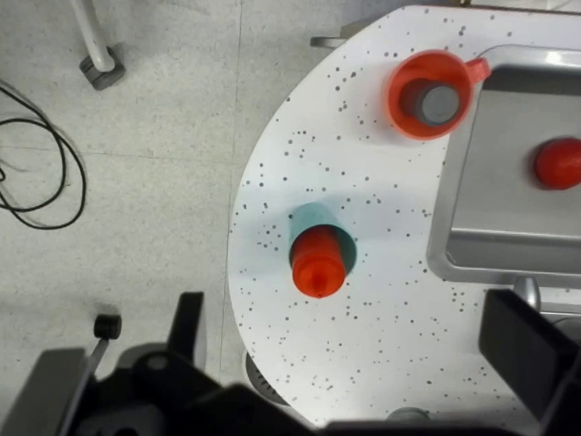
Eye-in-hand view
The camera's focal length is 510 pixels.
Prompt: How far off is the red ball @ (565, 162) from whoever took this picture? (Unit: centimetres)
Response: 43.3 cm.

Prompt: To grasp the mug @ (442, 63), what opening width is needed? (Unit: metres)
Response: 0.057 m.

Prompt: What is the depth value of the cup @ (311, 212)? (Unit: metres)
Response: 0.390 m.

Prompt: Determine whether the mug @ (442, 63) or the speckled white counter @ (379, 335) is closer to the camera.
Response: The mug.

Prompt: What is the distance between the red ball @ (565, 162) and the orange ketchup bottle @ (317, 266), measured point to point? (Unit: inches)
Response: 10.6 in.

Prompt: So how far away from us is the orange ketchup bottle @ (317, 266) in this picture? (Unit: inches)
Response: 12.2 in.

